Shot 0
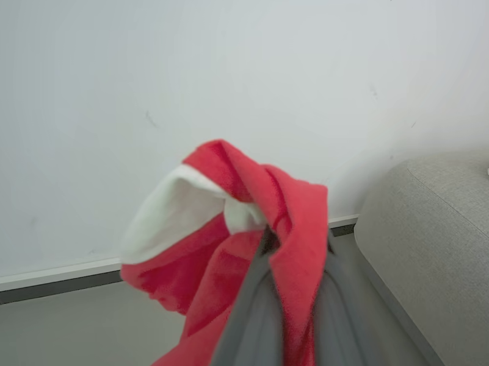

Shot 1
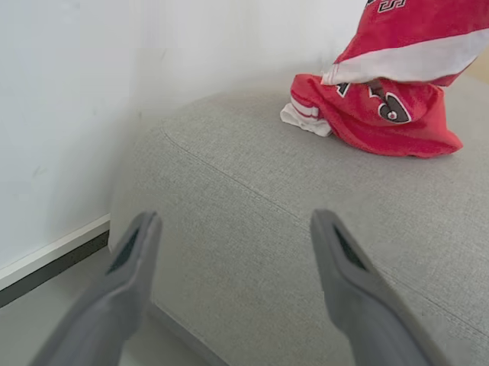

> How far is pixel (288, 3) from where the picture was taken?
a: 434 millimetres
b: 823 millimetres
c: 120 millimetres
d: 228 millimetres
b
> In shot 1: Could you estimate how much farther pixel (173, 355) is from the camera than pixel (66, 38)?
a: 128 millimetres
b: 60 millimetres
a
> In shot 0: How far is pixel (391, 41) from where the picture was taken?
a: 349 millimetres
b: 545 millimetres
b
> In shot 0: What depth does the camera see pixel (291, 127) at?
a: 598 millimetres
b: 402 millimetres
a
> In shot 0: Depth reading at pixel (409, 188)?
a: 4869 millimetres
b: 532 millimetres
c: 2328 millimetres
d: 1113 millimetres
b
